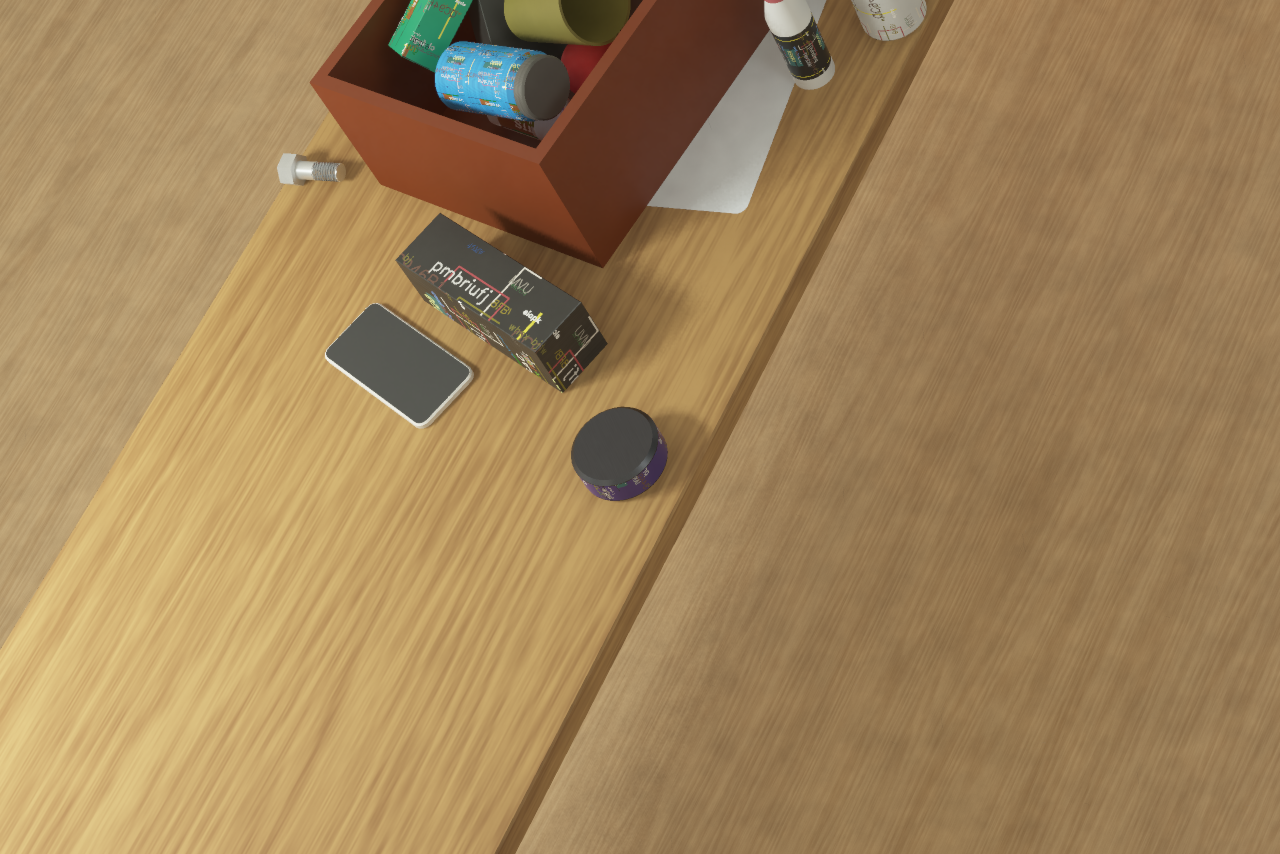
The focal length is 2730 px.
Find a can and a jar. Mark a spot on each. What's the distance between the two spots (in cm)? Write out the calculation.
Can: pixel (619, 453), depth ~ 248.2 cm
Jar: pixel (502, 81), depth ~ 256.7 cm
Gap in the image plane ~ 36.6 cm
Depth gap = 256.7 - 248.2 = 8.5 cm
Straight-line distance = sqrt(gap in the image plane**2 + depth gap**2) = sqrt(36.6**2 + 8.5**2) = 37.6 cm
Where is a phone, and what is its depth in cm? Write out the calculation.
Position in the image: (399, 365)
Edge pixels: (376, 396), (422, 333)
Size in the image = sqrt((422 - 376)**2 + (396 - 333)**2) = 78 px
Actual size ~ 7.8 cm
Distance from the camera = focal length * actual size / size in the image = 2730 * 7.8 / 78 = 273.0 cm
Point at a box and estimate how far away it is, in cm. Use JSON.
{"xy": [502, 302], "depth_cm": 257.6}
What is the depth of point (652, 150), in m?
2.653
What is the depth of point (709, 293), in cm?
259.1
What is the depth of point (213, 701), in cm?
253.6
